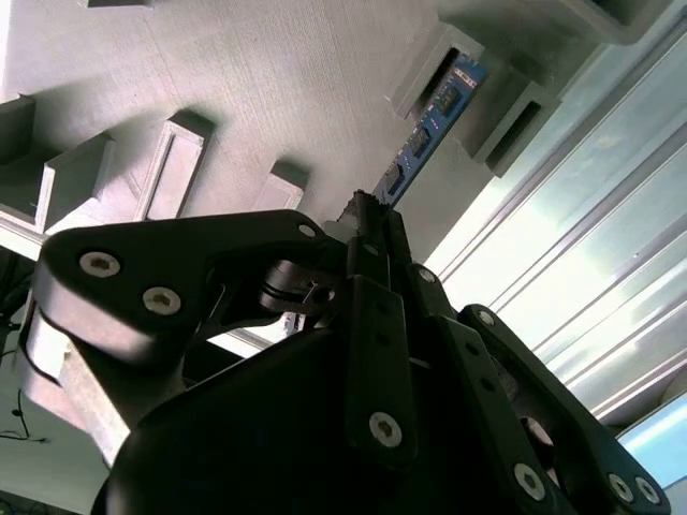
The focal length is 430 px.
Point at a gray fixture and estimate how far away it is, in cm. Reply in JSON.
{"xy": [187, 133], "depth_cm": 17.8}
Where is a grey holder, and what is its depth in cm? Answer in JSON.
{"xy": [41, 192], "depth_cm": 16.6}
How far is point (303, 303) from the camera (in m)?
0.114
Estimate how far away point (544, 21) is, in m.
0.160
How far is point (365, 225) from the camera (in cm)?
14.0
